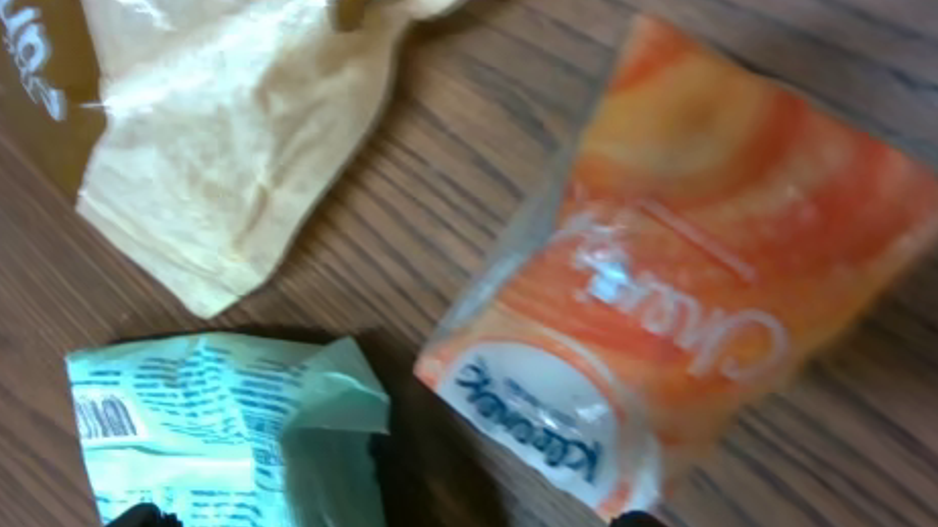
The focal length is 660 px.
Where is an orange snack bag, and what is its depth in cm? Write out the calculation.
Location: (735, 220)
Edge pixels: (558, 485), (807, 100)
Apparent size = √((807 − 558)² + (485 − 100)²) = 459 px
True size ≈ 7.2 cm
Depth = focal length × true size ÷ apparent size = 660 × 7.2 ÷ 459 = 10.4 cm
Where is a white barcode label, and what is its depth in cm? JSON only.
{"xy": [108, 422], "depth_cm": 18.3}
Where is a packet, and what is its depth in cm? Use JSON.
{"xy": [235, 466], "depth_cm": 16.3}
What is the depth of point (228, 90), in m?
0.11
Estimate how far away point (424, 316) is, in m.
0.15
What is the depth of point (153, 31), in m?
0.12
